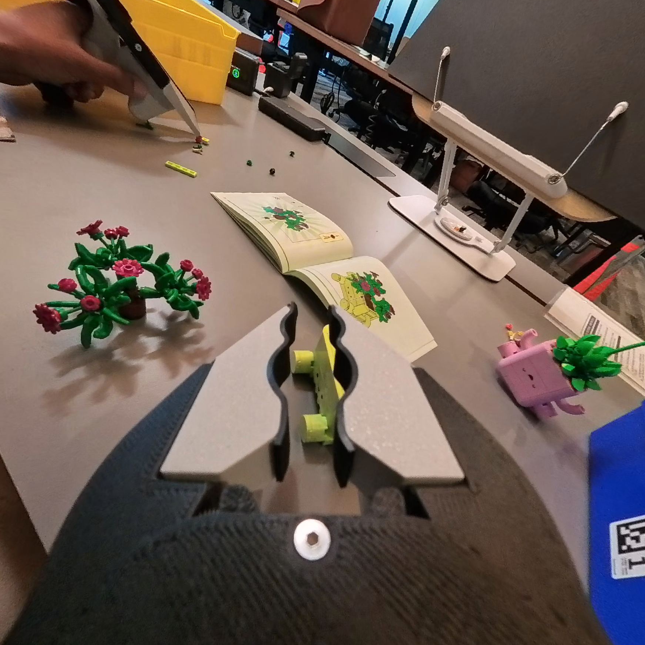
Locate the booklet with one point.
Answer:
[316, 262]

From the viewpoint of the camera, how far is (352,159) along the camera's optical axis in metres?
0.617

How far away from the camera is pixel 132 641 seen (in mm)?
37

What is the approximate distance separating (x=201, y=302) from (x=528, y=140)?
0.432m

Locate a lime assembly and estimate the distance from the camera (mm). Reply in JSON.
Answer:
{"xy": [318, 385], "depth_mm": 193}

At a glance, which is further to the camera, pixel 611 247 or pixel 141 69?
pixel 611 247

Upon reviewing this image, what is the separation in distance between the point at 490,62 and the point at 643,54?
0.153 m

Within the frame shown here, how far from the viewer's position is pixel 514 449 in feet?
0.793

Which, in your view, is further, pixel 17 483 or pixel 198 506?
pixel 17 483

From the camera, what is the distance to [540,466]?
0.240 metres

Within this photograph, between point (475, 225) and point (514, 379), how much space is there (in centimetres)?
45.7

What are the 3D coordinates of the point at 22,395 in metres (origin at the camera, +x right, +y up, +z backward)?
(-0.145, -0.036, -0.138)

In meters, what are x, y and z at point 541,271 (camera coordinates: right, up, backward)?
(0.421, 0.097, -0.594)

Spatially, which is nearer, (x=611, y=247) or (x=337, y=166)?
(x=337, y=166)

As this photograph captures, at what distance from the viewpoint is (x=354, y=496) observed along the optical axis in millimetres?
167

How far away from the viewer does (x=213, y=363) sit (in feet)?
0.306

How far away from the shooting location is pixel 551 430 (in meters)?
0.276

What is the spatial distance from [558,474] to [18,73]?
587 mm

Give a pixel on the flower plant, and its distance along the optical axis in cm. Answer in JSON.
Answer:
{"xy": [119, 281], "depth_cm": 15.7}

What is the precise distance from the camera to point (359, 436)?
71mm
